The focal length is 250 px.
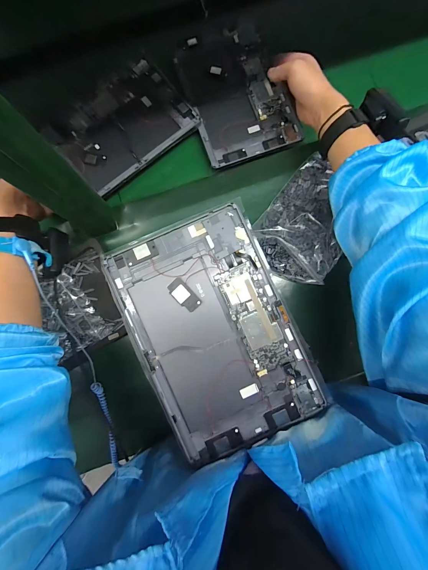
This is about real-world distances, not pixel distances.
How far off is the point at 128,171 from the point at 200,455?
0.420 m

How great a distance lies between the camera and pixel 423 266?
0.250 metres

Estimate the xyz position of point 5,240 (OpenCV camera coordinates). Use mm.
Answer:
(-248, -53, 302)

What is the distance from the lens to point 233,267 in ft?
0.954

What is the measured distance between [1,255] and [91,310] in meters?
0.140

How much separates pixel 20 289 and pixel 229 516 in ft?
1.030

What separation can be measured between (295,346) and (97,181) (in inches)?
15.32

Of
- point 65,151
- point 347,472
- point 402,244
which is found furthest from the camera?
point 65,151

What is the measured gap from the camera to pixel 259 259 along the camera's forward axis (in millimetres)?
291

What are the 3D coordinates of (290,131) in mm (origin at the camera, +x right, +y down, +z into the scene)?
(132, -265, 440)

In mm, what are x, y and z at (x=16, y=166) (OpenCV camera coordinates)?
(-174, -105, 224)

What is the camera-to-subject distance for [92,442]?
0.408m

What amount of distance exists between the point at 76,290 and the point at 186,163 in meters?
0.282

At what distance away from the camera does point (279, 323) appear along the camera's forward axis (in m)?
0.288

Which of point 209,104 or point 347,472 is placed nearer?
point 347,472

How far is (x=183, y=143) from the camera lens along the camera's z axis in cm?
43.7

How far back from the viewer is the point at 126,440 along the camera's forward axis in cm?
40.6

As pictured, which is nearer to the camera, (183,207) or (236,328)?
(236,328)

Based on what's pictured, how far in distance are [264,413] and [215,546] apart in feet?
0.445

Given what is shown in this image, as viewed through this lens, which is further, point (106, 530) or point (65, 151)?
point (65, 151)

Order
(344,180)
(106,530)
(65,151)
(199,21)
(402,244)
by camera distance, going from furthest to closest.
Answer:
(199,21), (65,151), (344,180), (402,244), (106,530)

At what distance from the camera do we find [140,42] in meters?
0.446

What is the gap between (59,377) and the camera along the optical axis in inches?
10.29
